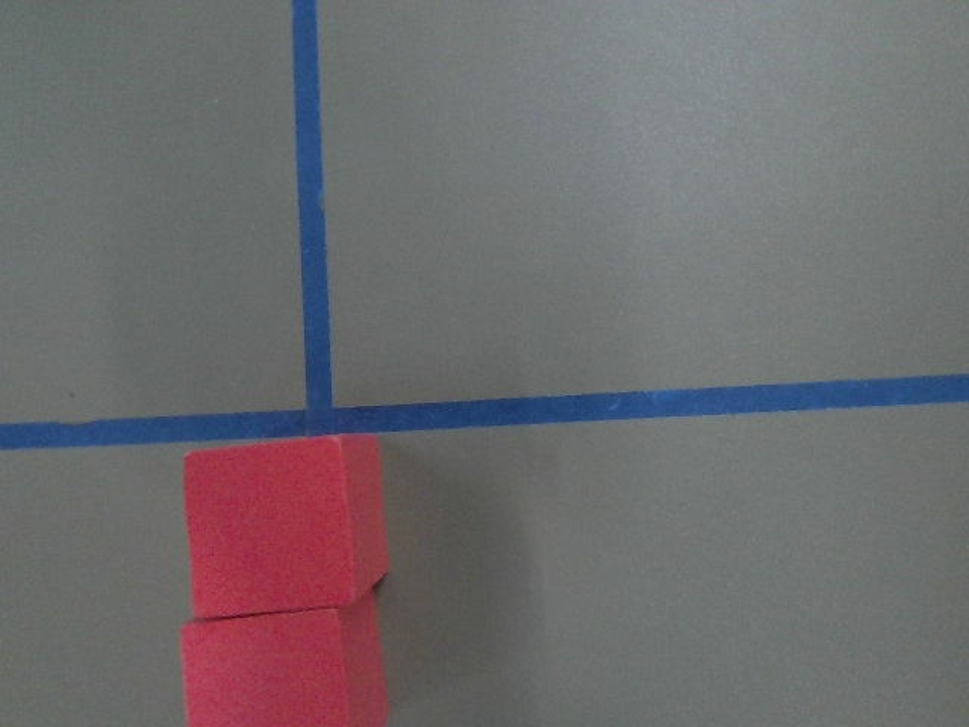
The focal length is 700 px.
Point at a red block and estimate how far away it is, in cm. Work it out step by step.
Pixel: (288, 536)
Edge pixels: (279, 443), (292, 609)
Size in pixels = sqrt((292 - 279)**2 + (609 - 443)**2) = 167 px
Real size ~ 5.0 cm
Distance = focal length * real size / size in pixels = 700 * 5.0 / 167 = 21.0 cm
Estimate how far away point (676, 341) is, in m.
0.257
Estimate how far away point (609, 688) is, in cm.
24.8
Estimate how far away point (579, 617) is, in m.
0.251
